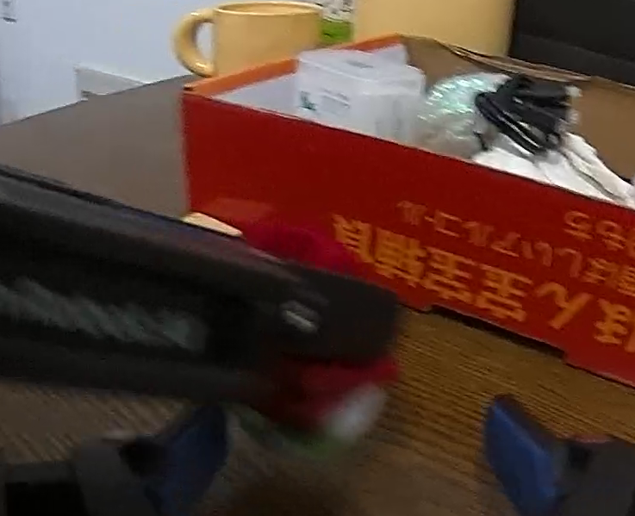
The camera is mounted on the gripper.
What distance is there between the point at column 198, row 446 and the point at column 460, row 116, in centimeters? 21 centimeters.
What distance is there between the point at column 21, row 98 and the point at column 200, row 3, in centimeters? 81 centimeters.
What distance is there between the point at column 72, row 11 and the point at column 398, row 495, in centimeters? 136 centimeters.
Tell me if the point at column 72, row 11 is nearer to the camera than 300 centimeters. Yes.
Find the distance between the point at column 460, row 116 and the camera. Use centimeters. 28 centimeters.
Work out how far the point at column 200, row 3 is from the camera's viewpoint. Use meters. 1.00 meters.
